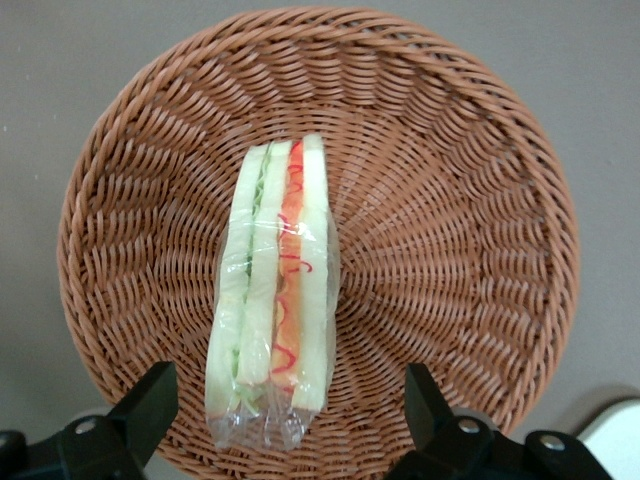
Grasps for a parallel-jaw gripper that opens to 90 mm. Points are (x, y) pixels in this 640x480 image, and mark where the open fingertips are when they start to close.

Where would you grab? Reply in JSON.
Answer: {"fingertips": [[189, 317], [359, 329]]}

